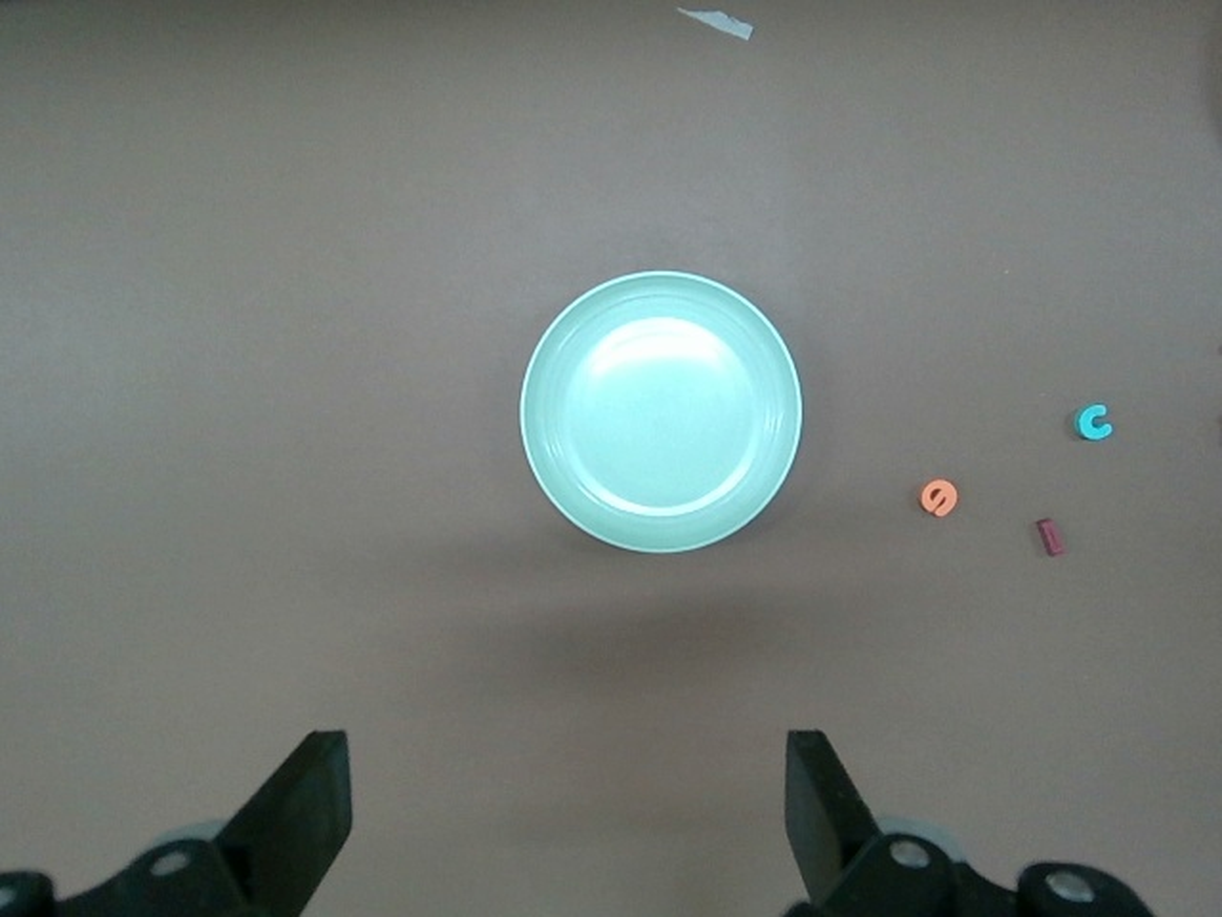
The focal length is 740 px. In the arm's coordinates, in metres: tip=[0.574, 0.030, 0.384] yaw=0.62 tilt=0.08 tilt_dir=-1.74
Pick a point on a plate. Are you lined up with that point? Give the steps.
Plate: at (659, 390)
Where the gripper would land: (633, 475)
Error right in the image: about 0.019 m
Error up in the image: about 0.061 m
Image right, in the arm's axes = (cos(yaw), sin(yaw)) = (cos(0.62), sin(0.62)) = (0.814, 0.581)
Image up, in the arm's axes = (-sin(yaw), cos(yaw)) = (-0.581, 0.814)
Move = error right * image right + error up * image up = 0.019 * (0.814, 0.581) + 0.061 * (-0.581, 0.814) = (-0.020, 0.061) m
Goal = tip + move = (0.574, 0.030) + (-0.020, 0.061) = (0.554, 0.091) m
Distance to move = sqrt((-0.020)^2 + 0.061^2) = 0.064 m
Lined up (within 0.02 m)? 0.064 >= 0.02, so no
